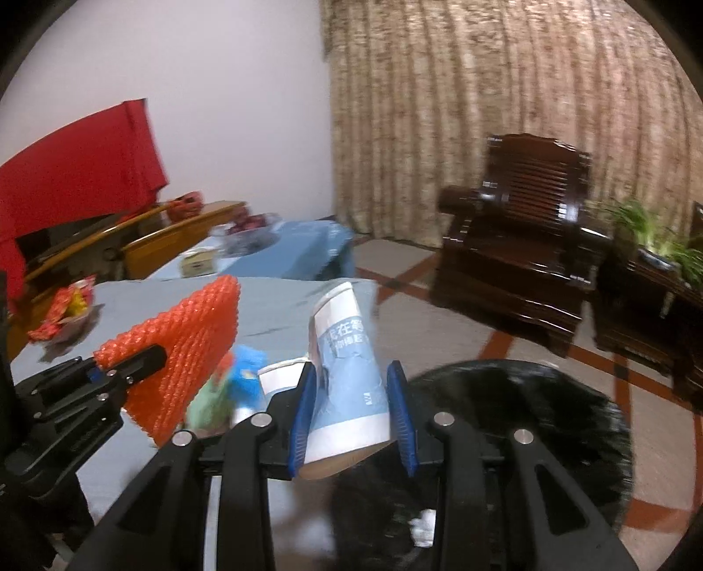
How far away from the viewer does the black bin located at 549,422 sit in inches?
10.7in
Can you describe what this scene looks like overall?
A gripper is holding a crumpled paper item near a round bin in a tiled room, while another gripper at the left holds something orange. A cloth-covered table with assorted items stands to the left. Wooden furniture, a plant and long curtains are in the background.
What's the camera depth reading for the flattened blue-and-white paper cup located at 347,378 in inches?
4.2in
What distance separates the dark wooden armchair located at 519,246 from the camera in inches?
48.2in
Can you tell how far pixel 131,209 is from the camera in inches?
39.2in
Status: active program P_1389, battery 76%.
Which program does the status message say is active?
P_1389
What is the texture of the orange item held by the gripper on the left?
Bumpy, like bubble wrap.
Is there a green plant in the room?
Yes, there is a leafy green plant on the right.
